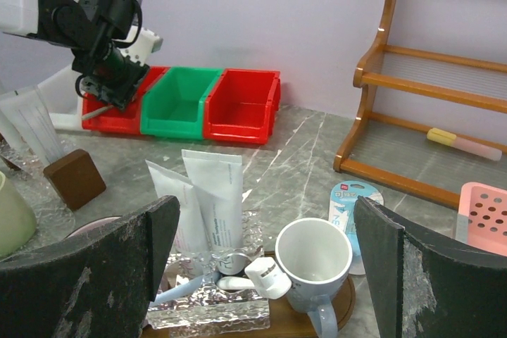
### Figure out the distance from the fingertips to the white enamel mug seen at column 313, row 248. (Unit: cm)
Close to 18.3cm.

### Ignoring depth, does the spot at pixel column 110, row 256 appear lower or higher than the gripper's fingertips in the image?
In the image, the spot at pixel column 110, row 256 appears lower than the gripper's fingertips.

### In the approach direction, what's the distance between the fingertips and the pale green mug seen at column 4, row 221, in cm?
Roughly 10.6cm.

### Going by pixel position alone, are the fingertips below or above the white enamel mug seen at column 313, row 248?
In the photo, the fingertips are above the white enamel mug seen at column 313, row 248.

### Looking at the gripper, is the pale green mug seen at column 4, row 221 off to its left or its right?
Left, as far as I can tell.

